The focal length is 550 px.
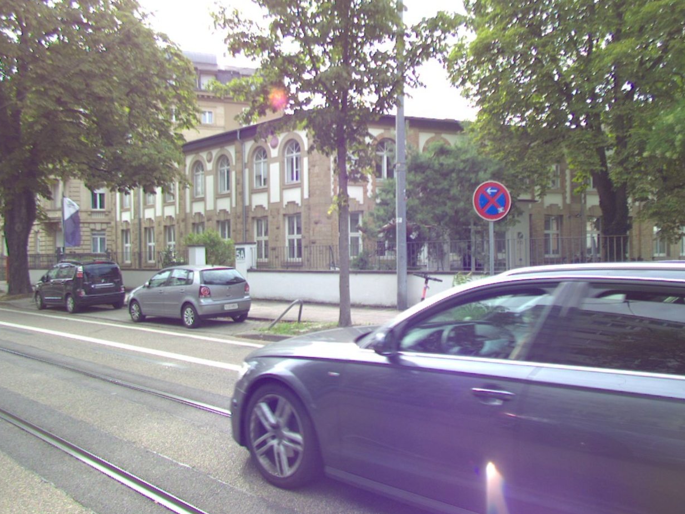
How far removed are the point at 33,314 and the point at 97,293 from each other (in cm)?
275

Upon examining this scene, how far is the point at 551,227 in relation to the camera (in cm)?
3028

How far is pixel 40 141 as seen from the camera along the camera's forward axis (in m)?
20.3

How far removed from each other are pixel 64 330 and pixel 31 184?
11908mm

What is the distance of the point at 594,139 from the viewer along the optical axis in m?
18.9

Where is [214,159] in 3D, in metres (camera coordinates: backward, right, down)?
(-30.71, -7.10, -5.26)

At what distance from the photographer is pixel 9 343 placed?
1050 centimetres

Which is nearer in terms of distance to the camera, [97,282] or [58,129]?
[97,282]

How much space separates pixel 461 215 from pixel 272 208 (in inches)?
439

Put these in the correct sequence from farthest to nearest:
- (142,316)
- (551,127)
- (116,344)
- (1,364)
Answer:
(551,127) > (142,316) > (116,344) > (1,364)

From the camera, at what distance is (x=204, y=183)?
31349mm

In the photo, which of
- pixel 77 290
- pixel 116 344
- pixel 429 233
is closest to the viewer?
pixel 116 344

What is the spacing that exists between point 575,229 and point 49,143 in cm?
2571

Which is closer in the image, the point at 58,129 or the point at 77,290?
the point at 77,290

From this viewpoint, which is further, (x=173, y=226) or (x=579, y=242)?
(x=173, y=226)

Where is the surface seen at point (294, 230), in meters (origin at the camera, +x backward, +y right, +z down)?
(-32.07, -2.78, -1.52)

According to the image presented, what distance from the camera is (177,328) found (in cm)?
1355

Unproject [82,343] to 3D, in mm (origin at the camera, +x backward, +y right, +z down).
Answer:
(-10454, -4916, 1580)

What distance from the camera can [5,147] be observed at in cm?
2218

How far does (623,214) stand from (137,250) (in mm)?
28573

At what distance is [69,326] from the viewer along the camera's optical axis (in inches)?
545

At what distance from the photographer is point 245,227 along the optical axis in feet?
94.8

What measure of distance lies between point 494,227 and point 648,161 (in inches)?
239
